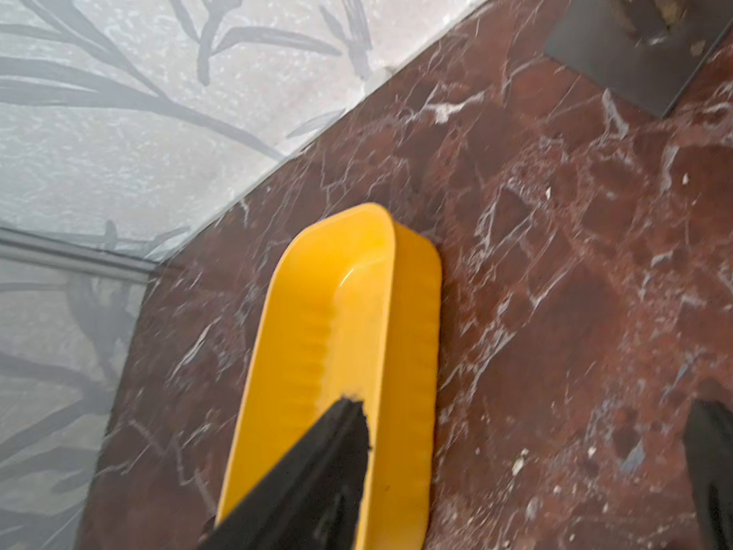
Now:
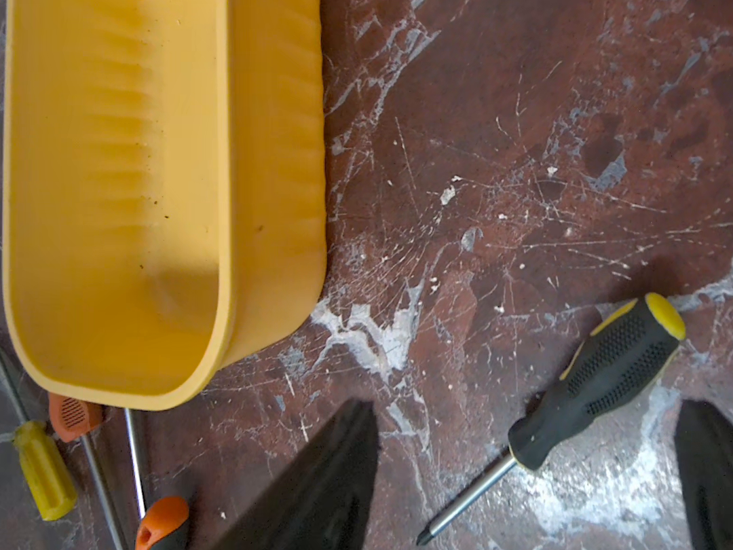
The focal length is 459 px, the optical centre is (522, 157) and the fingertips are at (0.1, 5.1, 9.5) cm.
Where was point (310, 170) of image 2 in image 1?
[424, 439]
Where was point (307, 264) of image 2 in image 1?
[415, 521]
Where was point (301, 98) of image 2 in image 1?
[423, 381]
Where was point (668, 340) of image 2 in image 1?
out of view
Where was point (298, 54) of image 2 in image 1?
[424, 350]
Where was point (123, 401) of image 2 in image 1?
out of view
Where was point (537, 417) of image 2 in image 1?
out of view
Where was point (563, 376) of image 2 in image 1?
out of view
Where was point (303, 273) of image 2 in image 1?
[411, 530]
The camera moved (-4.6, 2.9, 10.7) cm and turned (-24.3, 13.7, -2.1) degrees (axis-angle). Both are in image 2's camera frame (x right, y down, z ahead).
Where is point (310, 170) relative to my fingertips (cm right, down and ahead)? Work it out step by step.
In image 1: (424, 439)
Lens distortion: small, but non-square pixels can throw off triangulation
Depth by eye ≈ 22.3 cm
Right of the camera = (x − centre x) × depth ÷ focal length = (310 − 522) × 22.3 ÷ 459 = -10.3 cm
Down from the camera = (y − centre y) × depth ÷ focal length = (170 − 157) × 22.3 ÷ 459 = 0.6 cm
Offset = (right, down, depth) − fingertips = (-10.3, 0.6, 22.3) − (0.1, 5.1, 9.5) = (-10.4, -4.5, 12.8) cm
Is that point where the fingertips would close? no
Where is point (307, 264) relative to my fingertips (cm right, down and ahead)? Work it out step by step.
In image 1: (415, 521)
Lens distortion: small, but non-square pixels can throw off triangulation
Depth by eye ≈ 21.7 cm
Right of the camera ≈ -10.2 cm
Down from the camera ≈ 4.7 cm
Offset = (right, down, depth) − fingertips = (-10.2, 4.7, 21.7) − (0.1, 5.1, 9.5) = (-10.3, -0.4, 12.2) cm
Is that point where the fingertips would close? no
